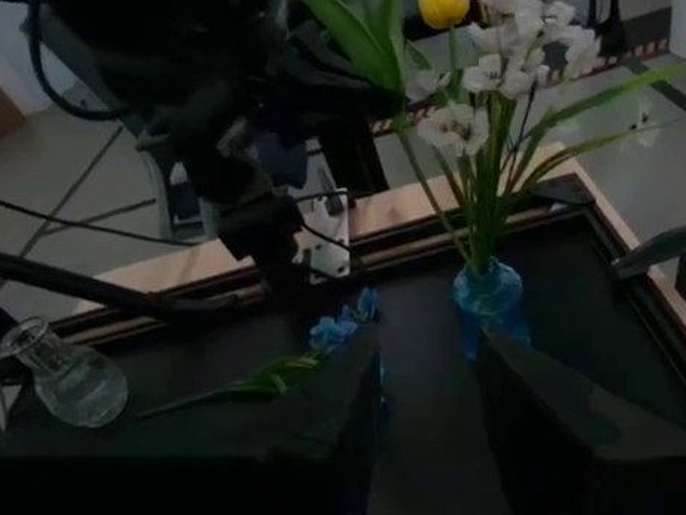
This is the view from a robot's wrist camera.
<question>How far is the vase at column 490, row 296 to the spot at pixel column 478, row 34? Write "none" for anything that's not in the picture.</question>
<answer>20.8 centimetres</answer>
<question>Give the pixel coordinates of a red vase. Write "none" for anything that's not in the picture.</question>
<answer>none</answer>
